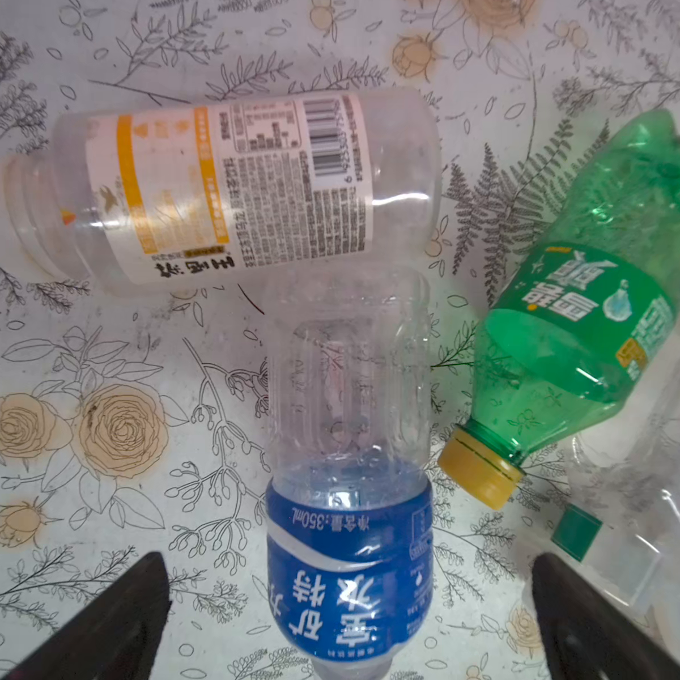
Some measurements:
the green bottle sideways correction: Right 80 millimeters
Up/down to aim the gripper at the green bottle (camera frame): Up
